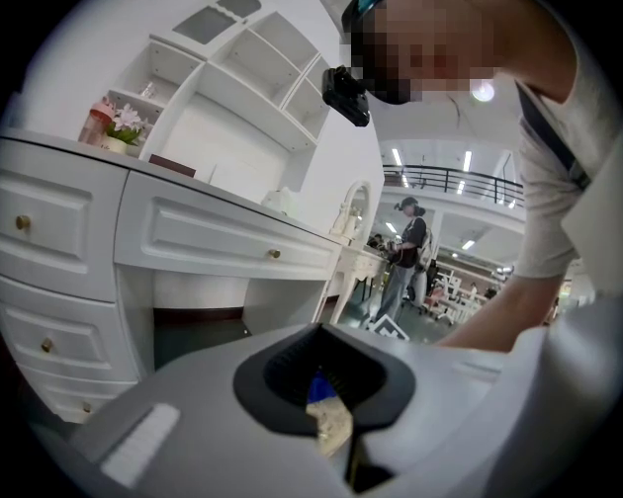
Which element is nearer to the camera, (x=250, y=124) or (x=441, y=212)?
(x=250, y=124)

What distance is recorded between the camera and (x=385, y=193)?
4101 mm

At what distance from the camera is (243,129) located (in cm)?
67.3

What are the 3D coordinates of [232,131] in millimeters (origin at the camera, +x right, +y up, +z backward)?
(-441, 650, -639)

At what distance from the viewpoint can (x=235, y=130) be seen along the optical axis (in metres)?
0.648

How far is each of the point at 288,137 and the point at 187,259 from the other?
883 millimetres

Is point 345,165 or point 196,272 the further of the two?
point 345,165

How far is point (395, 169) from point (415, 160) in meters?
0.818

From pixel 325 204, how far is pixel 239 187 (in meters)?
0.775

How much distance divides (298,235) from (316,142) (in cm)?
70.6

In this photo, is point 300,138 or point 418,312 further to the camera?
point 418,312

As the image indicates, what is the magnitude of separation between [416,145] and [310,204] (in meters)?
5.440

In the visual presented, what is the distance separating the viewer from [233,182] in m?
0.737

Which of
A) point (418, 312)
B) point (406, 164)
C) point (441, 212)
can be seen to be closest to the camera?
point (418, 312)

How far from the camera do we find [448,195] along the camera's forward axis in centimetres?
279.4

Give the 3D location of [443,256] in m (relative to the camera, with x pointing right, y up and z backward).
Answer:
(3.962, -0.223, -3.515)

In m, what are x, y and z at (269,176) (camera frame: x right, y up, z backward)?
(-0.274, 0.471, -0.883)

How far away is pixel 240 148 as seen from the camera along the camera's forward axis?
2.314ft

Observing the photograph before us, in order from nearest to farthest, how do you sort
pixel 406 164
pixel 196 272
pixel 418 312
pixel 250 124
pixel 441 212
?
pixel 196 272
pixel 250 124
pixel 418 312
pixel 441 212
pixel 406 164

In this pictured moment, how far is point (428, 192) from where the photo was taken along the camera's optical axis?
316.4cm

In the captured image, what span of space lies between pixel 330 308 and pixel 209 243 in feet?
5.806

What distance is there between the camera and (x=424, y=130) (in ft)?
10.640

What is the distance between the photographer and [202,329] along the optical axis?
0.729 metres
